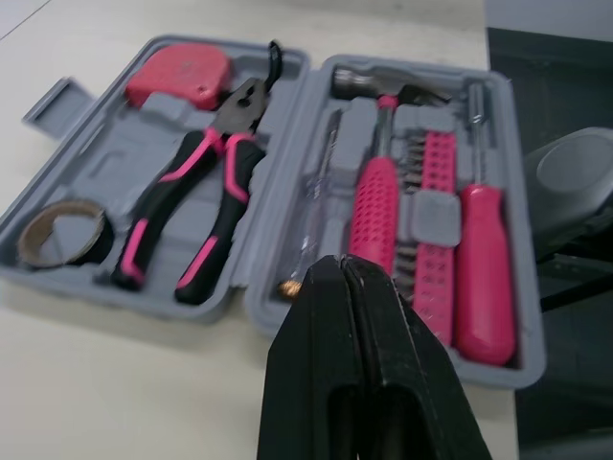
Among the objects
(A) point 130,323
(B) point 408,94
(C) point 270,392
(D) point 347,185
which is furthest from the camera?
(B) point 408,94

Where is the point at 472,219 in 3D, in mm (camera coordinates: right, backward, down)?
(82, -186, -6)

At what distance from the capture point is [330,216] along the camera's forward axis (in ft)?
0.652

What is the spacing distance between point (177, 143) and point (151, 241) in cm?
6.9

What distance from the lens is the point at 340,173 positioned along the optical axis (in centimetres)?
20.9

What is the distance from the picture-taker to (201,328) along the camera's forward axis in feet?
0.550

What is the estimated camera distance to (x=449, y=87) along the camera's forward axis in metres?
0.249

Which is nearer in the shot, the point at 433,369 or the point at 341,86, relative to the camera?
the point at 433,369

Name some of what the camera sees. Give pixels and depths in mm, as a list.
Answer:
- screwdriver (483, 267): 172 mm
- pink-handled hammer (378, 181): 197 mm
- tape roll (63, 236): 185 mm
- pink tape measure (188, 80): 244 mm
- pliers (238, 174): 199 mm

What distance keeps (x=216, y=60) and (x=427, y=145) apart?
0.504 feet

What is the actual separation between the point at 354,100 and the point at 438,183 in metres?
0.080

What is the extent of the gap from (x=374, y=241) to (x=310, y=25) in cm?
23.9

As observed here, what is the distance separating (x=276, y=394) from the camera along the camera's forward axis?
0.059m

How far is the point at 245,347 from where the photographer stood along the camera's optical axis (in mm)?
164

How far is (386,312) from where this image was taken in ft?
0.218

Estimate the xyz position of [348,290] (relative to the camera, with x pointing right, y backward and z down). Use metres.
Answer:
(0.008, -0.073, 0.011)

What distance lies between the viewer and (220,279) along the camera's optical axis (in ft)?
0.558
